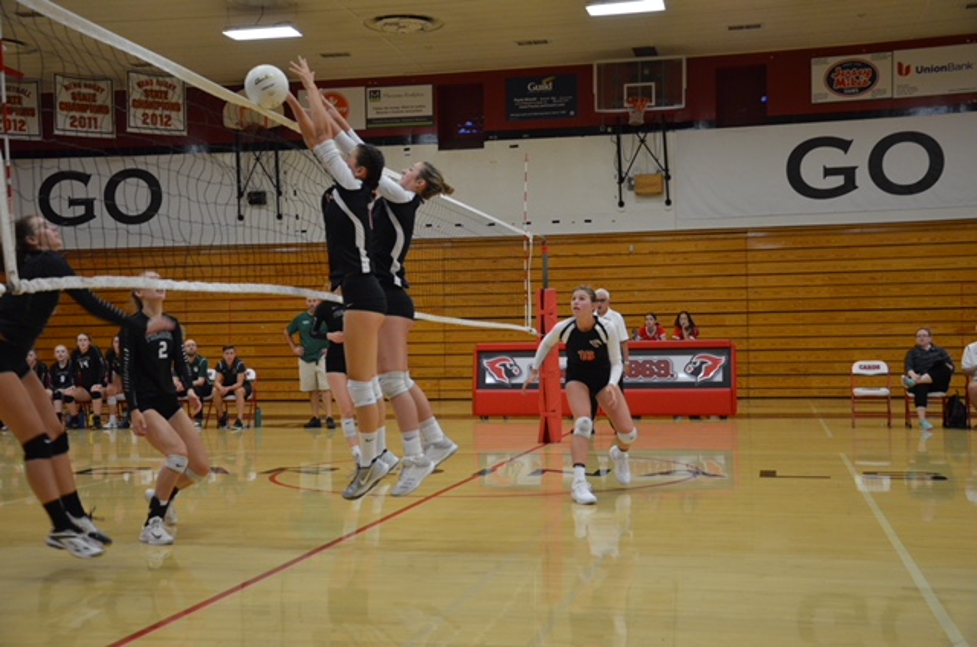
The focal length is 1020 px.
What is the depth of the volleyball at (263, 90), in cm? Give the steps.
Endpoints: (266, 64), (266, 109)
Actual span ~ 26.7 cm
Span in pixels = 109 - 64 = 45 px
Distance from the camera = focal length * actual span / span in pixels = 1020 * 26.7 / 45 = 605.2 cm
